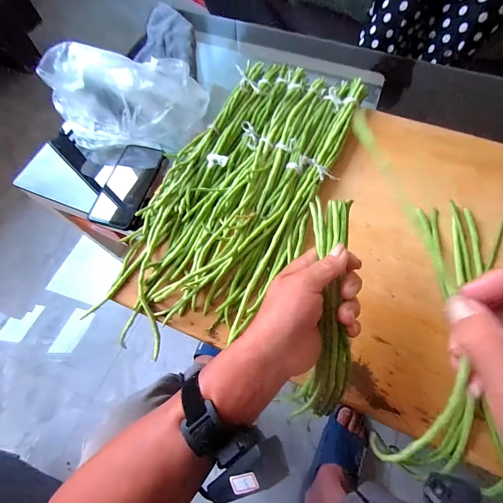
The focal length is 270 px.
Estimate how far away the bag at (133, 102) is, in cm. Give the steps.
Endpoints: (36, 72), (209, 102)
Real span: about 32.7 cm
Span in pixels = sqrt((209 - 36)^2 + (102 - 72)^2) = 176 px
Distance = focal length * real span / span in pixels = 270 * 32.7 / 176 = 50.2 cm
